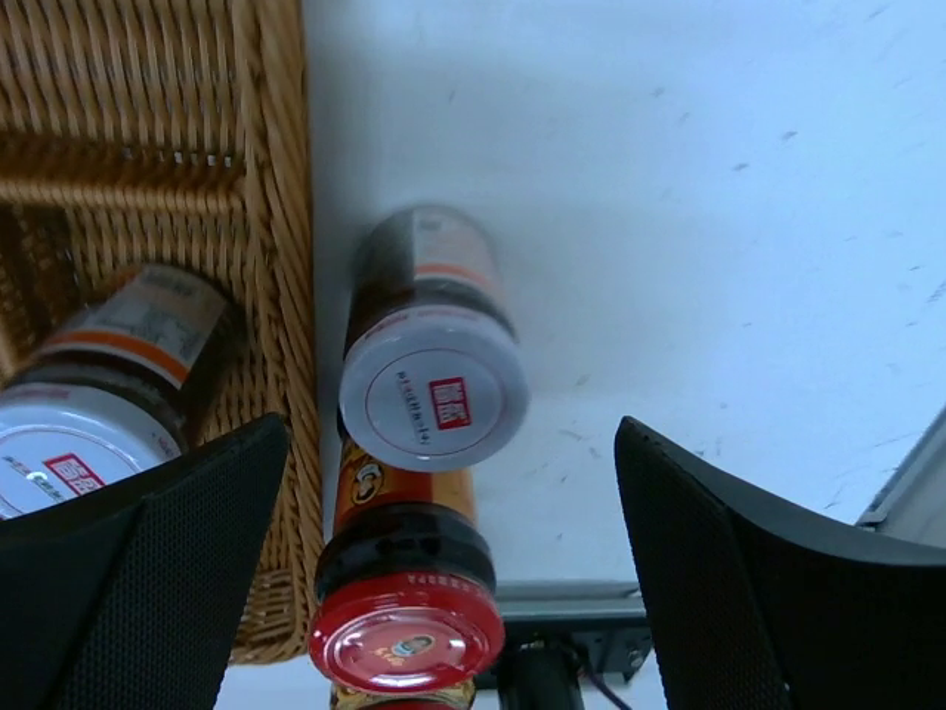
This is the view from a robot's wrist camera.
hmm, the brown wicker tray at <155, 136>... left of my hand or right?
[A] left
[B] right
A
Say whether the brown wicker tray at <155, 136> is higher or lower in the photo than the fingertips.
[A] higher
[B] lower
A
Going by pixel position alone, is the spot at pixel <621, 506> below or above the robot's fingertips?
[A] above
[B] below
B
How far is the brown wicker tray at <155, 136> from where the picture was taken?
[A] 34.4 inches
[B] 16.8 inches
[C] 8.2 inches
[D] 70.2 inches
C
